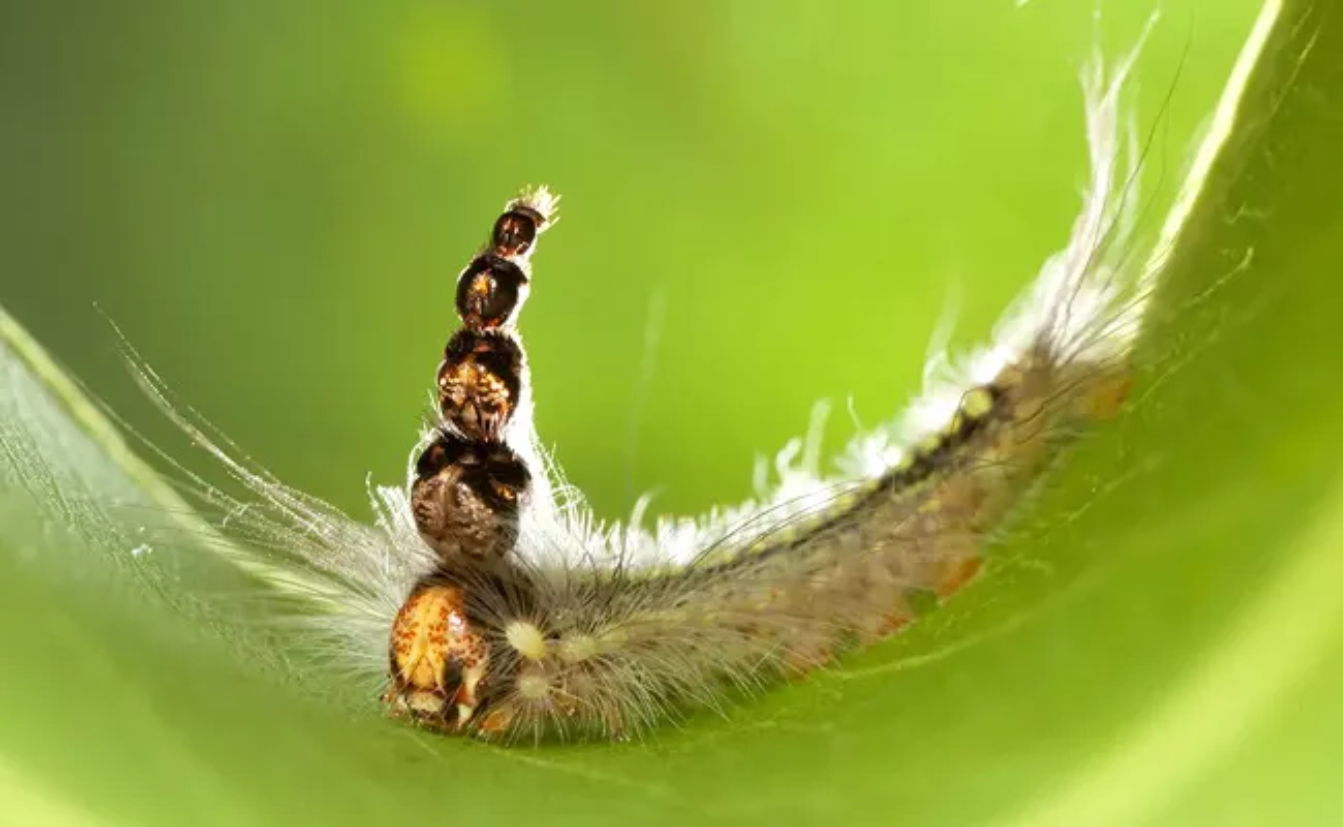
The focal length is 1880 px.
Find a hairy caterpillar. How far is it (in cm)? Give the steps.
Position in the image: (713, 575)
Endpoints: (317, 633), (1118, 369)
Size in pixels = sqrt((1118 - 317)^2 + (633 - 369)^2) = 843 px
Real size: about 1.7 cm
Distance = focal length * real size / size in pixels = 1880 * 1.7 / 843 = 3.8 cm
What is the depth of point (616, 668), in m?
0.037
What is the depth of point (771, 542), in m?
0.038
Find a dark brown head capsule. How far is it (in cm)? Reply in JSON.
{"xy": [467, 497], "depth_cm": 3.9}
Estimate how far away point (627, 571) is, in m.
0.039
